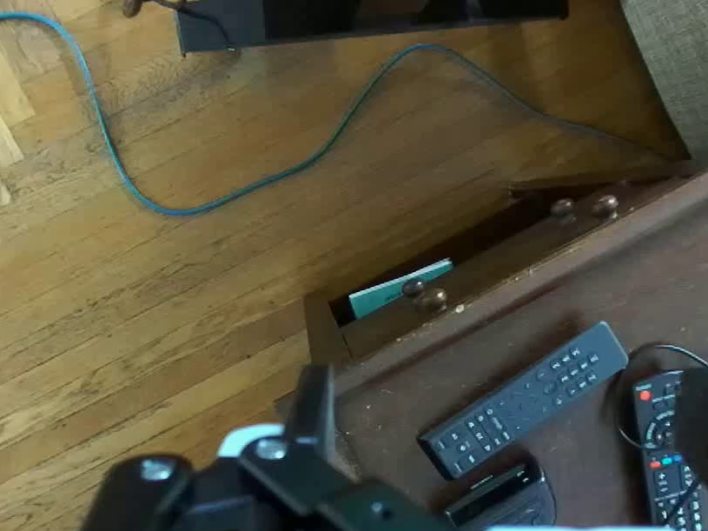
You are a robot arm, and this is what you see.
A grasp on the black remote located at [536, 396] requires a jaw opening of about 46 millimeters.
The span of the black remote located at [536, 396] along its longest direction is 179 millimeters.
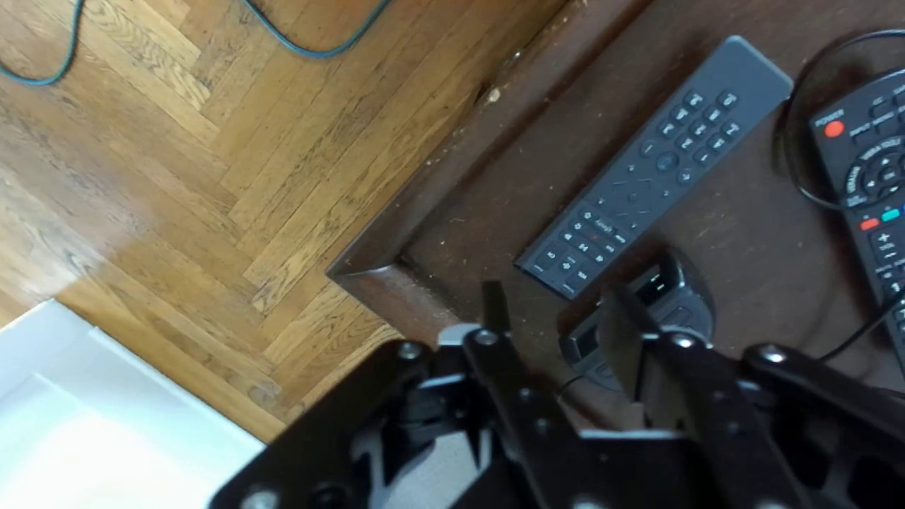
A grasp on the longer black remote located at [737, 87] requires a jaw opening of about 45 millimeters.
The span of the longer black remote located at [737, 87] along its longest direction is 171 millimeters.
